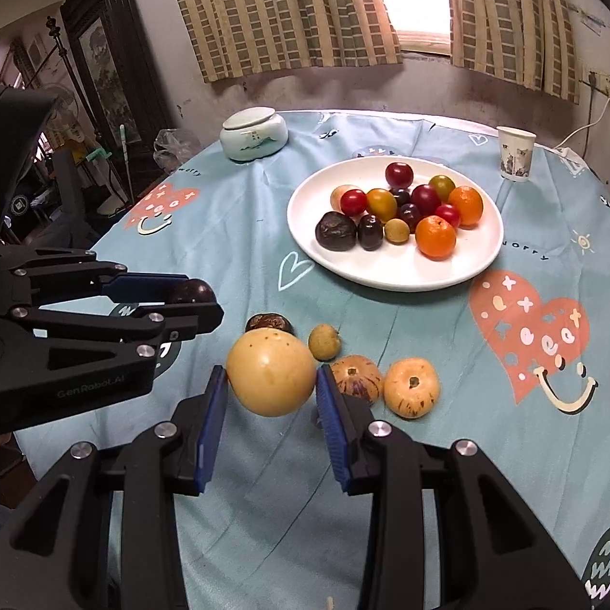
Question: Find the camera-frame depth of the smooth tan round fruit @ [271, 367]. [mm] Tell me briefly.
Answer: The smooth tan round fruit @ [271, 367] sits 106mm from the camera.

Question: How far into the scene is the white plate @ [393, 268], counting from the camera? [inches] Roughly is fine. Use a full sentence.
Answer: Looking through the camera, the white plate @ [393, 268] is about 11in away.

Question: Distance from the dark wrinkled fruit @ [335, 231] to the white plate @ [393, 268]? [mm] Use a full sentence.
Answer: The distance separating the white plate @ [393, 268] and the dark wrinkled fruit @ [335, 231] is roughly 72mm.

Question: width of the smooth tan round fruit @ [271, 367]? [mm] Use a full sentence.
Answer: The estimated width of the smooth tan round fruit @ [271, 367] is 36mm.

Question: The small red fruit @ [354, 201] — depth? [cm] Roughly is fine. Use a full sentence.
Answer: The estimated depth of the small red fruit @ [354, 201] from the camera is 30cm.

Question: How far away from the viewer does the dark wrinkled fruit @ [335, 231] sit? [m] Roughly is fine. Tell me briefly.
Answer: The depth of the dark wrinkled fruit @ [335, 231] is 0.30m.

